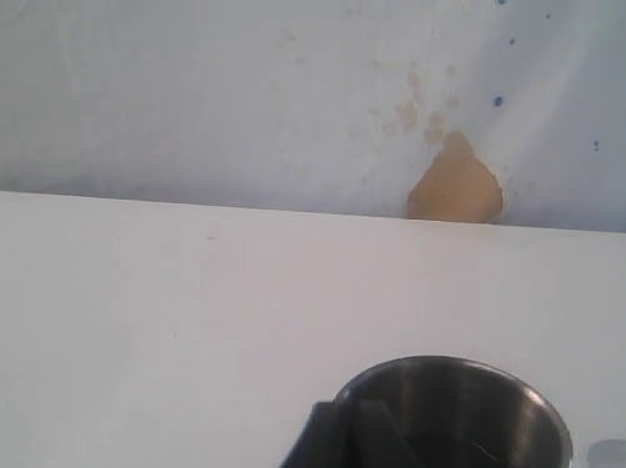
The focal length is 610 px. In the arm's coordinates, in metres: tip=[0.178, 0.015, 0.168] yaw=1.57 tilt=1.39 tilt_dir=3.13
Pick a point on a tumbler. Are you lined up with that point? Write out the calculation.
Tumbler: pixel (490, 437)
Spot straight below the gripper: below the picture
Error right in the picture: about 0.067 m
Error up in the picture: about 0.104 m
Picture right, in the arm's axes = (cos(yaw), sin(yaw)) = (cos(1.57), sin(1.57)) = (0.001, 1.000)
Picture up, in the arm's axes = (-sin(yaw), cos(yaw)) = (-1.000, 0.001)
Move = error right * picture right + error up * picture up = 0.067 * (0.001, 1.000) + 0.104 * (-1.000, 0.001) = (-0.104, 0.067) m
Goal = tip + move = (0.178, 0.015) + (-0.104, 0.067) = (0.074, 0.082) m
Length of the move = sqrt((-0.104)^2 + 0.067^2) = 0.124 m
Lined up (within 0.02 m)? 0.124 >= 0.02, so no
